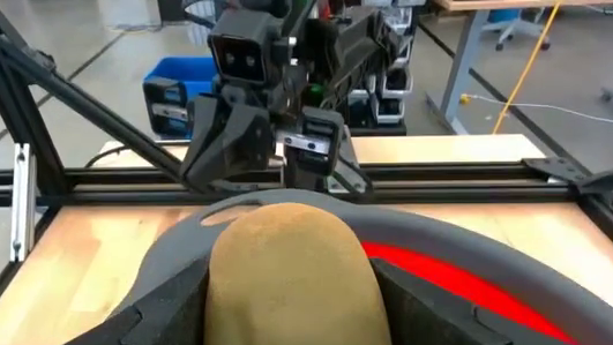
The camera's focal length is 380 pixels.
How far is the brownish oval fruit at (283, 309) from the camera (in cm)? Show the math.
Real size ≈ 4.3 cm
Edges: (206, 309), (385, 309)
Apparent size = 385 - 206 = 179 px
Depth = focal length * real size / apparent size = 380 * 4.3 / 179 = 9.1 cm
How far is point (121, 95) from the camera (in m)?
2.970
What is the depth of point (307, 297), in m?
0.085
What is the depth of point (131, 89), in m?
3.038
